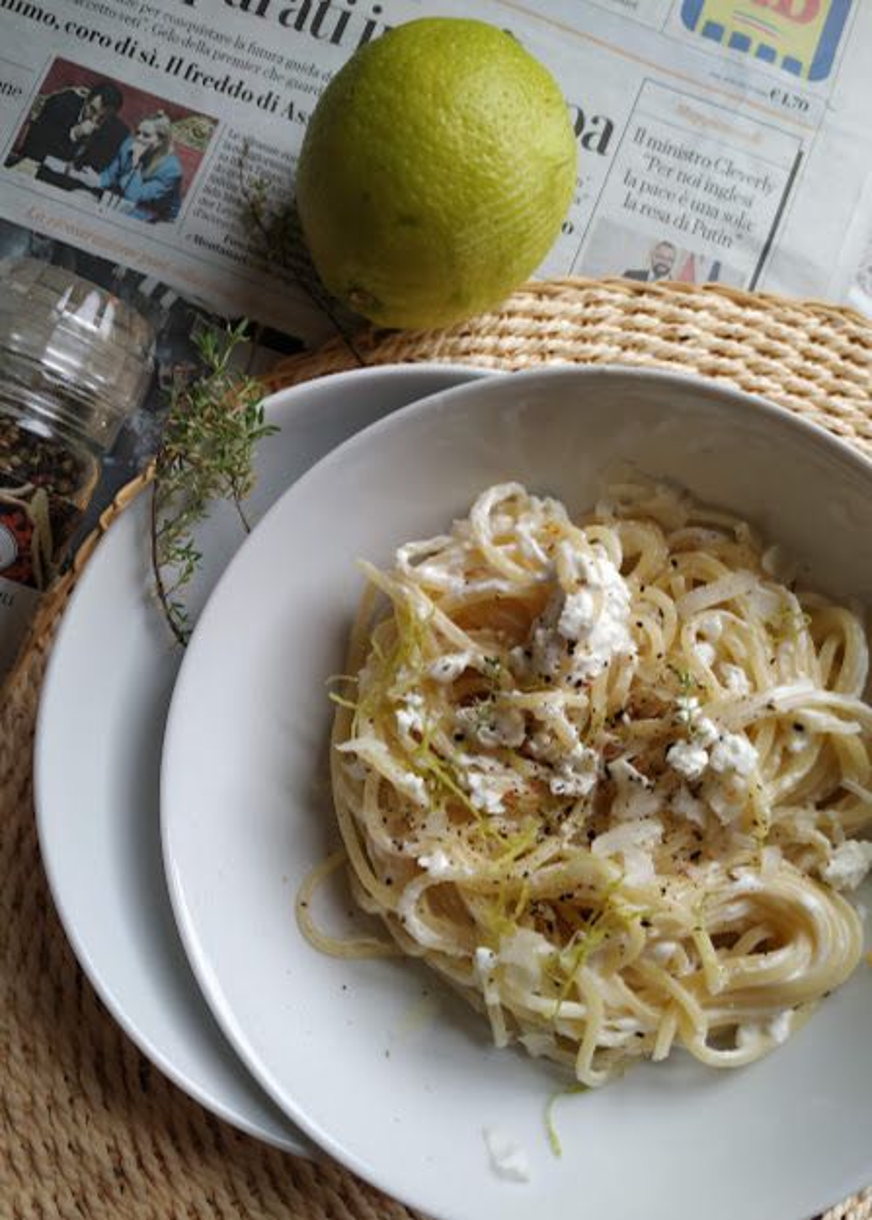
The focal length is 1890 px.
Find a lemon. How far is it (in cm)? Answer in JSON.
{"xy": [434, 174], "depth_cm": 51.3}
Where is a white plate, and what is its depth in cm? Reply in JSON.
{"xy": [129, 740], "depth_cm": 53.2}
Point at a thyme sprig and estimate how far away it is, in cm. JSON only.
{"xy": [201, 463], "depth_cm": 52.0}
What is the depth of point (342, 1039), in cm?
51.8
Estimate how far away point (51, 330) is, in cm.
56.4
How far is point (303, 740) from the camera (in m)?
0.540
